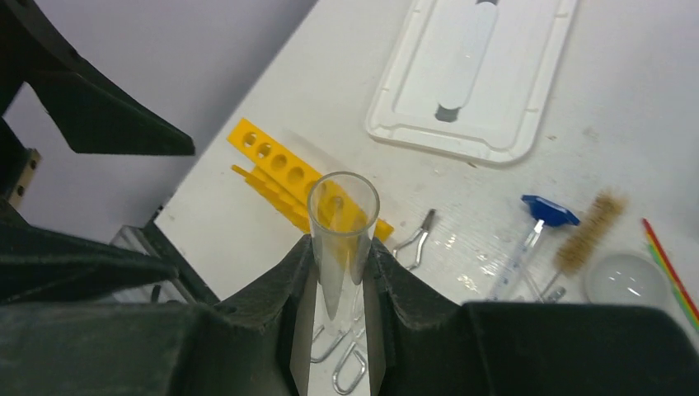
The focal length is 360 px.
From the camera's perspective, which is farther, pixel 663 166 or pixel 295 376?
pixel 663 166

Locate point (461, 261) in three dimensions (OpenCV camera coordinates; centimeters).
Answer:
(13.0, 7.2, 40.6)

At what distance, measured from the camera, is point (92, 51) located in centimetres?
46.6

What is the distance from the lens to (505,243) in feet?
1.292

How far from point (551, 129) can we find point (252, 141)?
0.372m

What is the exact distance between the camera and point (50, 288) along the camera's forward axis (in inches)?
6.15

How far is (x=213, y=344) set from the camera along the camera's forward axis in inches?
1.66

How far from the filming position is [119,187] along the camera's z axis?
59.2 cm

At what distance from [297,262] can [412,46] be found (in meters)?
0.487

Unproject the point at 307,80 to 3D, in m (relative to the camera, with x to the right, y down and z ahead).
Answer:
(-0.065, -0.190, 0.580)

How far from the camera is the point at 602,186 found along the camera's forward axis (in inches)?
14.78

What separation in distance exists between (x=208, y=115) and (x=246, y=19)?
0.586 ft

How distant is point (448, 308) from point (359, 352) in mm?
378

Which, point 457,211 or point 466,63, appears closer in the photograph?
point 457,211

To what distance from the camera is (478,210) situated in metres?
0.416

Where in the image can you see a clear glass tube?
[344,206]

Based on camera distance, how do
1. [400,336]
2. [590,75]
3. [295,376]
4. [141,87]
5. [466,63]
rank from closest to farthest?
[400,336] → [295,376] → [590,75] → [466,63] → [141,87]

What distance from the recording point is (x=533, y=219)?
39.0 cm
